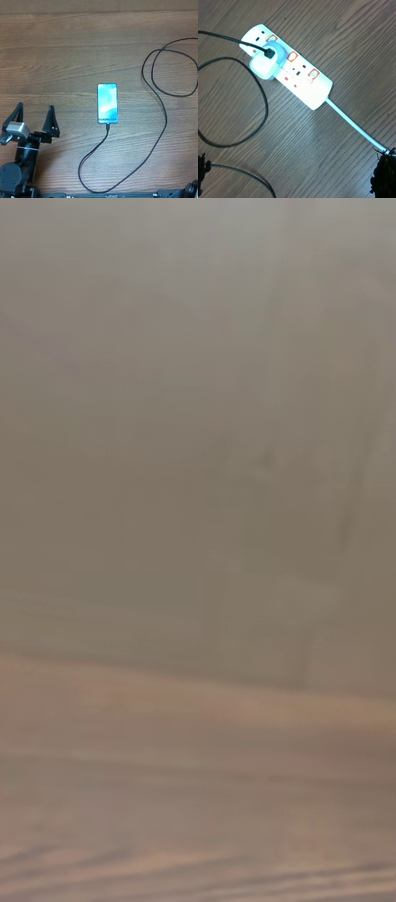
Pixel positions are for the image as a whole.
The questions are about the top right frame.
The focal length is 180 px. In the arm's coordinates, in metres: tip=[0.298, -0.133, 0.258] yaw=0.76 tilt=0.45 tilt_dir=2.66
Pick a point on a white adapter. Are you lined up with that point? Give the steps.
White adapter: at (264, 62)
Going straight down, the gripper lands at: (312, 115)
Error right in the image ≈ -0.084 m
Error up in the image ≈ 0.098 m
Image right, in the arm's axes = (cos(yaw), sin(yaw)) = (cos(0.76), sin(0.76)) = (0.725, 0.689)
Image up, in the arm's axes = (-sin(yaw), cos(yaw)) = (-0.689, 0.725)
Move = error right × image right + error up × image up = -0.084 × (0.725, 0.689) + 0.098 × (-0.689, 0.725) = (-0.128, 0.013) m
Goal = tip + move = (0.298, -0.133) + (-0.128, 0.013) = (0.170, -0.120) m
Length of the move = √((-0.128)² + 0.013²) = 0.129 m
Lined up (within 0.02 m)? 0.129 ≥ 0.02, so no
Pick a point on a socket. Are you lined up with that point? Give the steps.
Socket: at (292, 70)
Going straight down, the gripper lands at: (312, 115)
Error right in the image ≈ -0.038 m
Error up in the image ≈ 0.088 m
Image right, in the arm's axes = (cos(yaw), sin(yaw)) = (cos(0.76), sin(0.76)) = (0.725, 0.689)
Image up, in the arm's axes = (-sin(yaw), cos(yaw)) = (-0.689, 0.725)
Move = error right × image right + error up × image up = -0.038 × (0.725, 0.689) + 0.088 × (-0.689, 0.725) = (-0.088, 0.038) m
Goal = tip + move = (0.298, -0.133) + (-0.088, 0.038) = (0.210, -0.095) m
Length of the move = √((-0.088)² + 0.038²) = 0.096 m
Lined up (within 0.02 m)? 0.096 ≥ 0.02, so no
